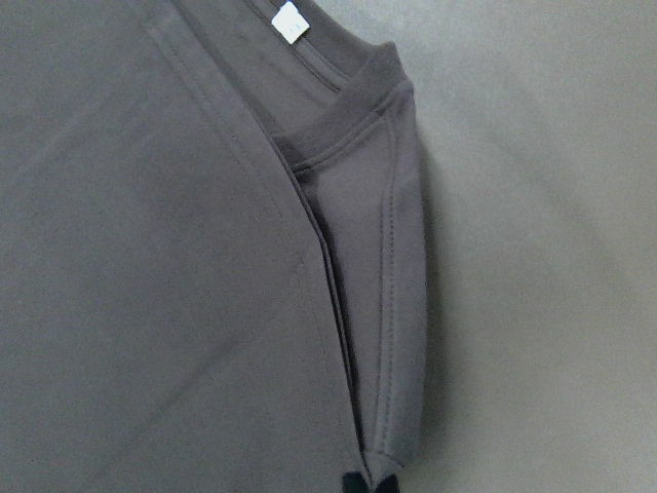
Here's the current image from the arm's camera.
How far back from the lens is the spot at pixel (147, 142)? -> roughly 25.5 centimeters
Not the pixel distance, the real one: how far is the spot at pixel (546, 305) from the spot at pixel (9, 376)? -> roughly 29.4 centimeters
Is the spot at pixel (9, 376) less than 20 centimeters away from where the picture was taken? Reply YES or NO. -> NO
